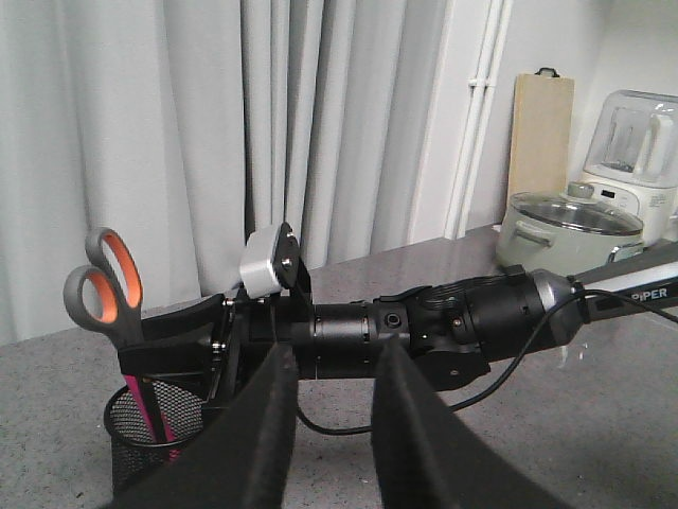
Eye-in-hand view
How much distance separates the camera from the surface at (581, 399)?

66.7 cm

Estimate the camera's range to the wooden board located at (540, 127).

130.9 cm

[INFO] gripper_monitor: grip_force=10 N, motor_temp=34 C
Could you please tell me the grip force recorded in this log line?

The recorded grip force is 10 N.

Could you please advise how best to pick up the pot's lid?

By the knob on top

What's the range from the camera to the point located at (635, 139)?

130.1 cm

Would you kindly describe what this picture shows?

A black robotic arm reaches across a speckled grey countertop in front of pale curtains, with various household items around it.

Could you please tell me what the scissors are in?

A black mesh holder

